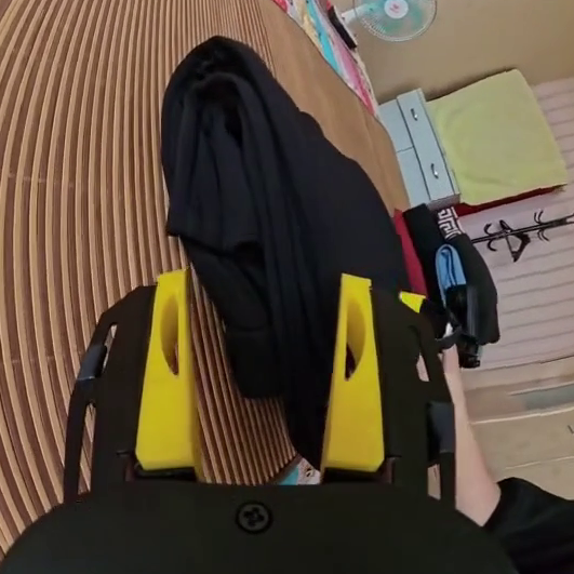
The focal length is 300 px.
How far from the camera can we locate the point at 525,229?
2187mm

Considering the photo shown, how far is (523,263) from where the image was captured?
2292 mm

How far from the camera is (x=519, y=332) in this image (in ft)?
7.816

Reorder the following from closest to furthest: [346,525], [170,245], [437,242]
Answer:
[346,525]
[170,245]
[437,242]

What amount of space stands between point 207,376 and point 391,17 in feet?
5.771

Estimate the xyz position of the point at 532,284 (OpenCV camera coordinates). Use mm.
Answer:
(2231, -6, 2269)

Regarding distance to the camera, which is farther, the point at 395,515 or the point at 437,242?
the point at 437,242

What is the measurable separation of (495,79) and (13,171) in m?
3.175

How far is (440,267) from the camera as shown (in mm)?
805

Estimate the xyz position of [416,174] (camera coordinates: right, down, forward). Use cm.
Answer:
(105.8, -89.8, 225.7)

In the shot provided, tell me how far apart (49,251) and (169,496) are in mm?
176

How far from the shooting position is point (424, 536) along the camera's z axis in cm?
4.4

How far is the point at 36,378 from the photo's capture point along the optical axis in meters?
0.135

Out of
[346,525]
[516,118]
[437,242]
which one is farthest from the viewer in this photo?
[516,118]

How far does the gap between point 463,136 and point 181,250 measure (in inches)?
110.20

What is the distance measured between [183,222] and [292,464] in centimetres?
26.1

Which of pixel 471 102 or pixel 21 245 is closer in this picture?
pixel 21 245

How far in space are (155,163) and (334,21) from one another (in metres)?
1.579

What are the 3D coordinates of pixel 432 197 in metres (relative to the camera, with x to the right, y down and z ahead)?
(1.167, -0.702, 2.220)

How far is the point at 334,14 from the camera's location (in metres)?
1.166

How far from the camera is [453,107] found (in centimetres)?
216.2

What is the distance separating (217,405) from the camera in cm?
23.4

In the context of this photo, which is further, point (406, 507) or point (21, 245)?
point (21, 245)
